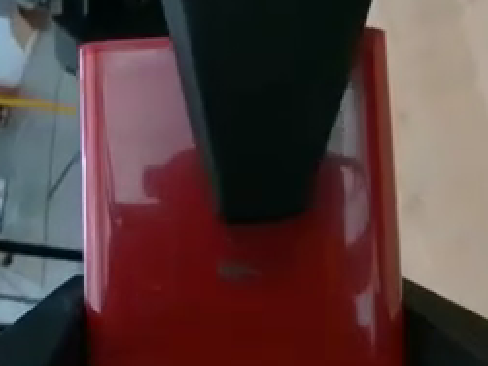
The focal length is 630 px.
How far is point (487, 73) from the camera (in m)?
0.29
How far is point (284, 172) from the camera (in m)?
0.08
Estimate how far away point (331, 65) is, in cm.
7.5
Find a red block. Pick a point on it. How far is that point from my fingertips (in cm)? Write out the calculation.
Where the fingertips would meet: pixel (232, 298), depth ≈ 11.0 cm
Red block: pixel (244, 316), depth ≈ 8.8 cm
Forward = object depth - fingertip depth = 8.8 - 11.0 = -2.2 cm
Right of the fingertips ≈ 0.0 cm
Down from the fingertips ≈ -0.1 cm
Total distance = sqrt(forward^2 + right^2 + down^2) = sqrt((-2.2)^2 + 0.0^2 + (-0.1)^2) = 2.2 cm
